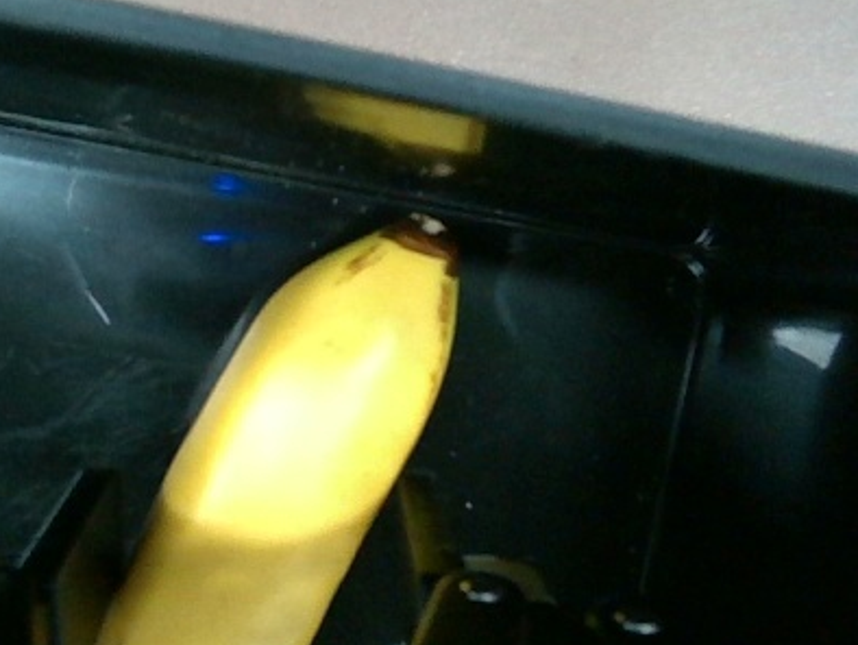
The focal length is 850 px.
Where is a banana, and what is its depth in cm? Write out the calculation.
Position in the image: (282, 504)
Edges: (178, 451), (360, 542)
Apparent size = sqrt((360 - 178)^2 + (542 - 451)^2) = 203 px
Actual size ≈ 3.6 cm
Depth = focal length * actual size / apparent size = 850 * 3.6 / 203 = 15.1 cm
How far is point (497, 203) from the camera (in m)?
0.165
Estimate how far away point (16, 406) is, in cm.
17.0
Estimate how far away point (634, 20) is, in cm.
17.5
